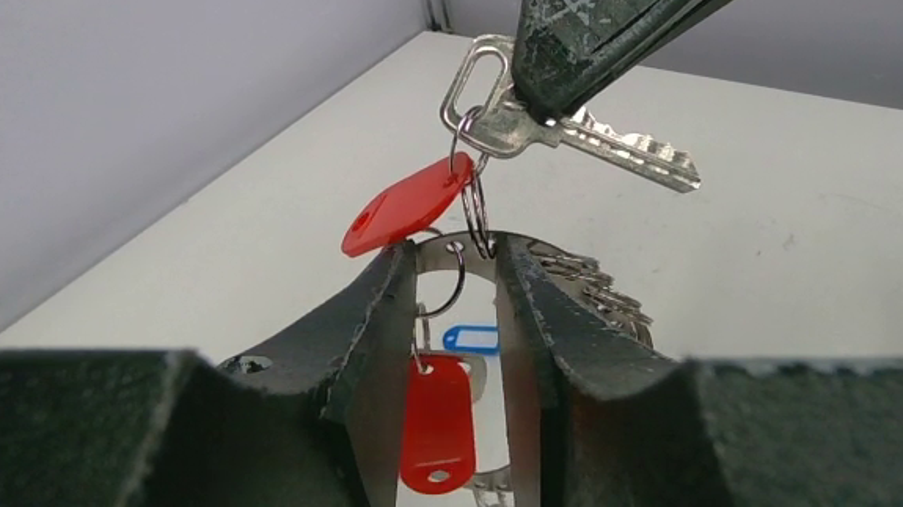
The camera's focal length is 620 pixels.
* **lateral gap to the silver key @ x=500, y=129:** 0.01 m right
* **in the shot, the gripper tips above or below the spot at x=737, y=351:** above
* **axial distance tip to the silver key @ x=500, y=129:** 0.01 m
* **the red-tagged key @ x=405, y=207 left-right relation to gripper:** left
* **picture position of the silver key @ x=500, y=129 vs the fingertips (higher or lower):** higher
